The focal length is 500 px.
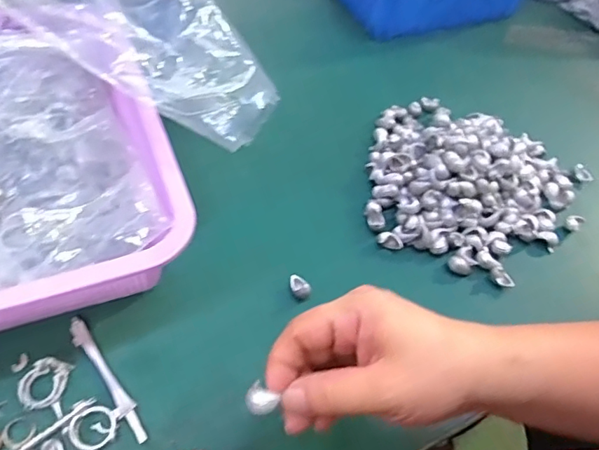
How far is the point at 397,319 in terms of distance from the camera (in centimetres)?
24.8

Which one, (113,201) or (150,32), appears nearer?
(113,201)

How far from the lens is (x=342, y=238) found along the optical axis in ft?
1.392

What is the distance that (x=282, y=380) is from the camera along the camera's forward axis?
0.260m

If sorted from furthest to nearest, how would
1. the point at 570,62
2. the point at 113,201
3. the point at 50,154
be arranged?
the point at 570,62 > the point at 50,154 > the point at 113,201

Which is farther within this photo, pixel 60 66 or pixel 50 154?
pixel 60 66

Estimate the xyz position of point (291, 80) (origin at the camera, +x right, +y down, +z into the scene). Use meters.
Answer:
(-0.009, -0.158, 0.561)

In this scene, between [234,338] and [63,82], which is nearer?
[234,338]

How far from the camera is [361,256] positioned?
41.4 cm

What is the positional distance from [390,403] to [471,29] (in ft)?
1.850

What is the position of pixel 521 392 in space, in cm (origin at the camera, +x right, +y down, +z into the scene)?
(10.8, 8.2, 24.4)

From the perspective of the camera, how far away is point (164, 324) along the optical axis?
35.4 cm

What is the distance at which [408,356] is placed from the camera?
24.0 cm

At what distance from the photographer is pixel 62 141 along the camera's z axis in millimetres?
396

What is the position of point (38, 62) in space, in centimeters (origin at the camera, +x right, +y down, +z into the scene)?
(-21.6, -13.4, 41.9)

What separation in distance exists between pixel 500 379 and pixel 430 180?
226 mm

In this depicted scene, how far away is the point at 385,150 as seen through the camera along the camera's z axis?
47.2 centimetres

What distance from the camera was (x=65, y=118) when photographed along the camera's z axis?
0.412m

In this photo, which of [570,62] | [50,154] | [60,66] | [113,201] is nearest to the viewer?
[113,201]

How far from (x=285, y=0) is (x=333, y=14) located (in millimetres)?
68

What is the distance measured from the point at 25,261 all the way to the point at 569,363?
333 millimetres

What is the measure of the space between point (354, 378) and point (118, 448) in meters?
0.160

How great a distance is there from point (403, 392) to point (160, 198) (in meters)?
0.196
